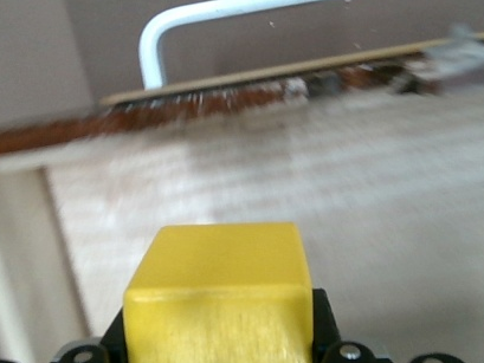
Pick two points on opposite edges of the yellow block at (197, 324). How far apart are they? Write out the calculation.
True size ~ 4.9 cm
Edges: (124, 324), (311, 324)
Apparent size = 311 - 124 = 187 px
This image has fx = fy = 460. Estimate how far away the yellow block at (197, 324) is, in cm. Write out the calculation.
Depth = focal length * true size / apparent size = 460 * 4.9 / 187 = 12.1 cm
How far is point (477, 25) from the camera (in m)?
0.298
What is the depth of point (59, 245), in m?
0.223
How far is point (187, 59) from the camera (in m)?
0.306
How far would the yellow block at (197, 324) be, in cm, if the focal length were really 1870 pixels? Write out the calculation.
Depth = focal length * true size / apparent size = 1870 * 4.9 / 187 = 49.0 cm
